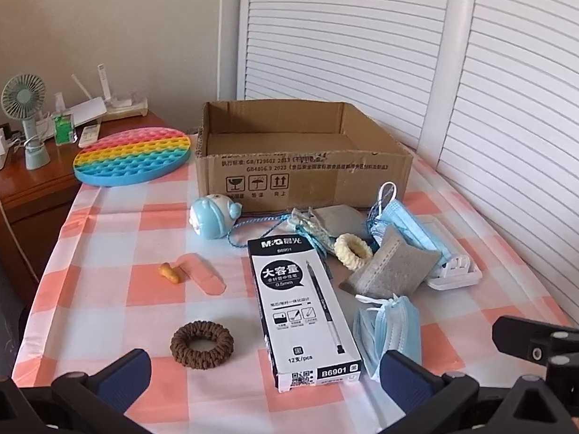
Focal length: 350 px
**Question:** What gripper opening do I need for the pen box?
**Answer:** 0.07 m.

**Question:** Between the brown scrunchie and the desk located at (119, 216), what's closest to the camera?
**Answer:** The brown scrunchie.

